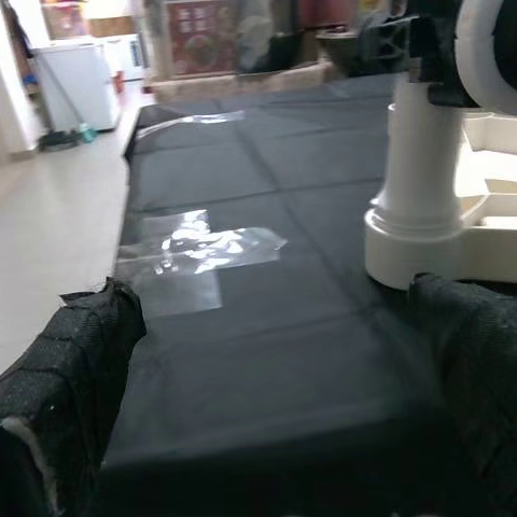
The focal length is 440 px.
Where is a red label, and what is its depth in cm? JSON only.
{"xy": [200, 24], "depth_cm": 116.4}
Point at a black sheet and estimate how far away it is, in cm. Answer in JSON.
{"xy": [287, 401], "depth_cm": 19.9}
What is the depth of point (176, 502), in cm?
17.5
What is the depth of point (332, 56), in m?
1.044
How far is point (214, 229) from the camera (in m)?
0.356
